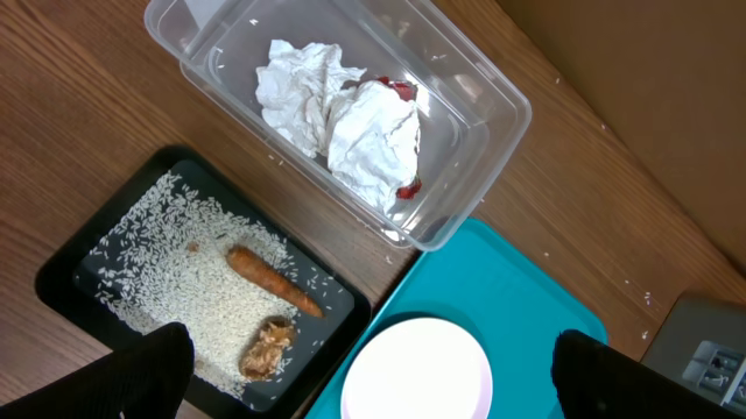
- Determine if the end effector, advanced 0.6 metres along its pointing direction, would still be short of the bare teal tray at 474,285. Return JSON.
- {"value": false}
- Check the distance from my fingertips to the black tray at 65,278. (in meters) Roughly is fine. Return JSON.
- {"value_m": 0.40}
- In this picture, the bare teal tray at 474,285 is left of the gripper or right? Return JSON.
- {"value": "right"}
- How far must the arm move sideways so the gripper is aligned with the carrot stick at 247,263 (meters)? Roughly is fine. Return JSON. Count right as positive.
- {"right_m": -0.13}
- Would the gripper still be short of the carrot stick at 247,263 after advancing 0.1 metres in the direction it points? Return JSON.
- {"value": true}
